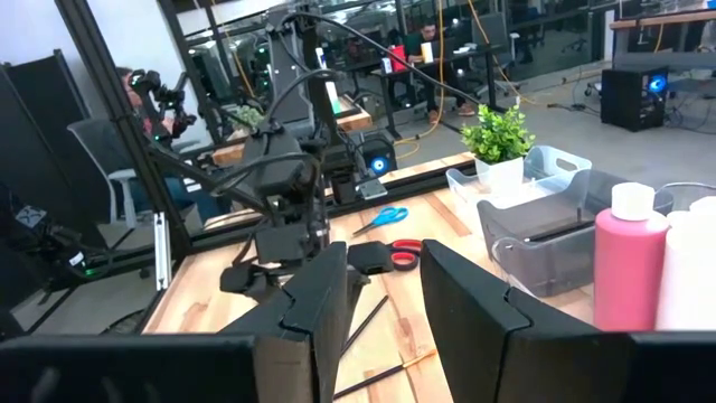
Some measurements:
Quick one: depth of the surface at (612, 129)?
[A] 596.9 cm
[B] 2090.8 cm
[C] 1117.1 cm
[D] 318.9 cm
[D]
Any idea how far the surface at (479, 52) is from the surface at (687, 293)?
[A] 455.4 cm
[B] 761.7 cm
[A]
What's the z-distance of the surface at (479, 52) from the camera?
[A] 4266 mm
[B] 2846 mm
[A]
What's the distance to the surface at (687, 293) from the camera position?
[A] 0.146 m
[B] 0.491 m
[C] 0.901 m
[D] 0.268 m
[D]
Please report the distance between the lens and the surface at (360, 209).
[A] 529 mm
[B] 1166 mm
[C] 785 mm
[C]
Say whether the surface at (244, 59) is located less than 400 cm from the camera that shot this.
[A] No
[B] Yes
[B]
